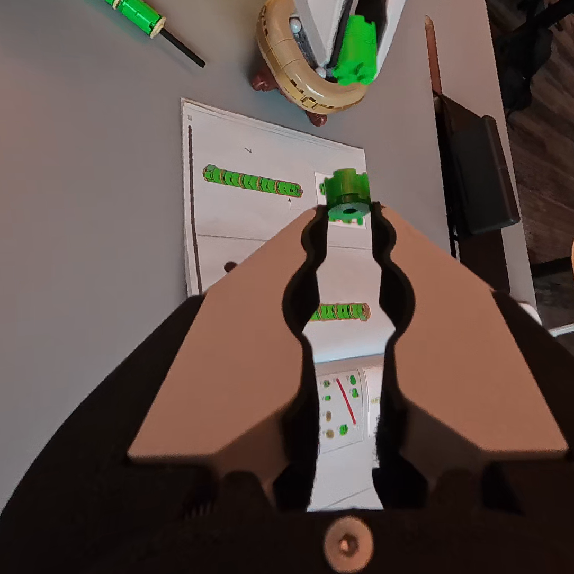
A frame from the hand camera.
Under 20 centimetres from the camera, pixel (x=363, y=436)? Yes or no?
No

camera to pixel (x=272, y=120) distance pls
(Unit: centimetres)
35 centimetres

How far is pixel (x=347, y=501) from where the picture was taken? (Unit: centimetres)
32 centimetres

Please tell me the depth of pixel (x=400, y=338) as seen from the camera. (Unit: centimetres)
8 centimetres

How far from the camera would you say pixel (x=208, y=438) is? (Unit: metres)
0.07 metres

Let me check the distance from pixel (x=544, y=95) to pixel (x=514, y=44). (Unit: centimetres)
76 centimetres

